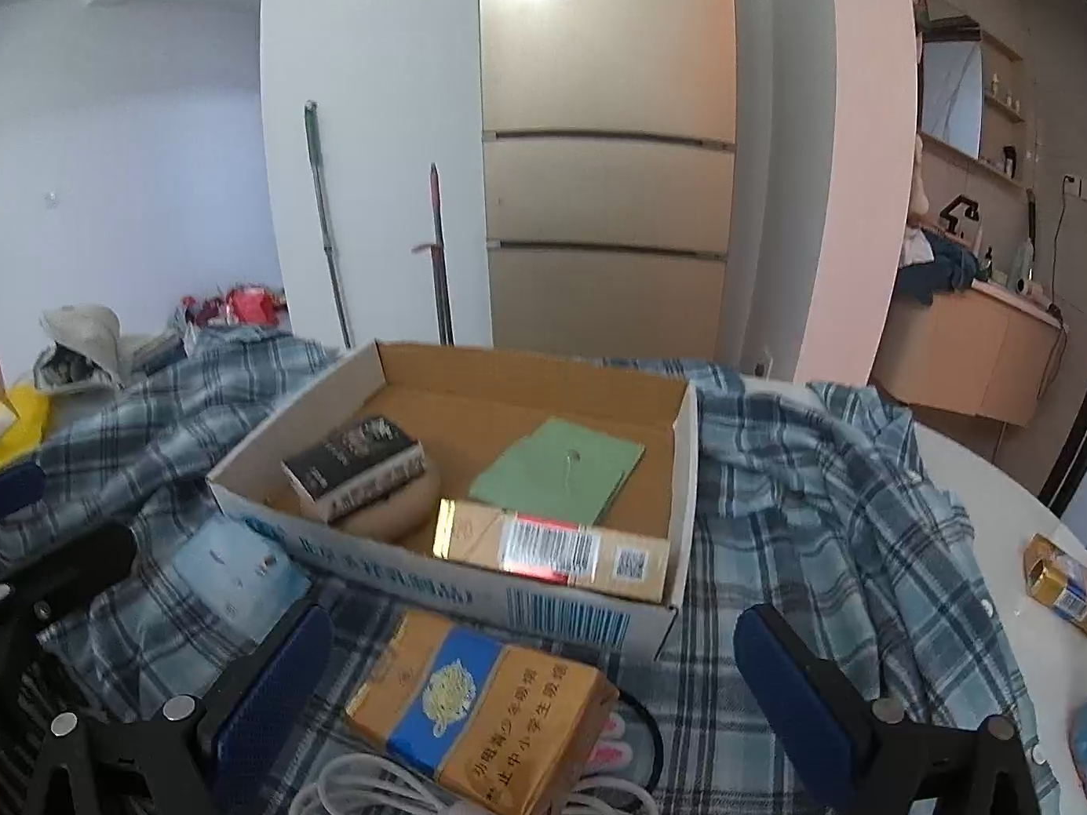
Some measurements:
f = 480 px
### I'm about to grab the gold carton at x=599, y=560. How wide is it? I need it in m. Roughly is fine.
The gold carton at x=599, y=560: about 0.02 metres.

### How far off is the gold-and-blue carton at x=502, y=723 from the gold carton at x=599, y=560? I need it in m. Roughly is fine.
About 0.07 metres, straight-line.

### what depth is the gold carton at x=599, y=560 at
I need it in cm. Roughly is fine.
Maybe 17 centimetres.

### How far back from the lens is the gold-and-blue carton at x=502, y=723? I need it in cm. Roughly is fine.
The depth is 12 centimetres.

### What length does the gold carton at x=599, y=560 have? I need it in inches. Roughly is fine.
Approximately 3 inches.

